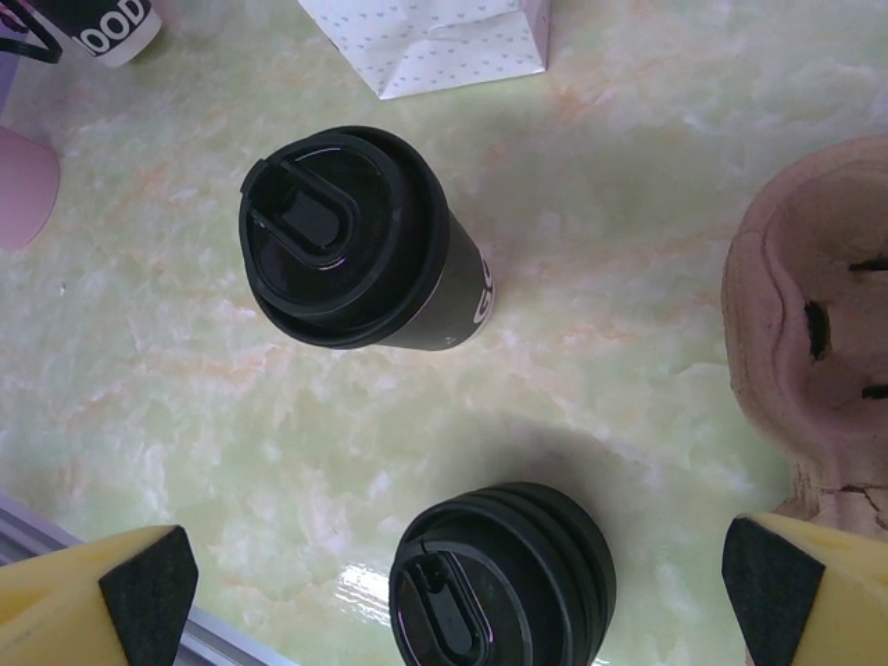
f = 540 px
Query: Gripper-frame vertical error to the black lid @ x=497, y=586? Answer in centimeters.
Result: Move the gripper 9.5 centimeters down.
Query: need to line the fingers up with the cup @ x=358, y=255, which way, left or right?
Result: Left for the cup @ x=358, y=255.
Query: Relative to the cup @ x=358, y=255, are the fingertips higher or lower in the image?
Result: In the image, the fingertips appear lower than the cup @ x=358, y=255.
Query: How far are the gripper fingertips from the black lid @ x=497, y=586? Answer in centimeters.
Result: 12.1 centimeters in a straight line.
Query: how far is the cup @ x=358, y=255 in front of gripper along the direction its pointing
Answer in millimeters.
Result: Roughly 118 millimeters.
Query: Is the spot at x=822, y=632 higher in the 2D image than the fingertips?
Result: No.
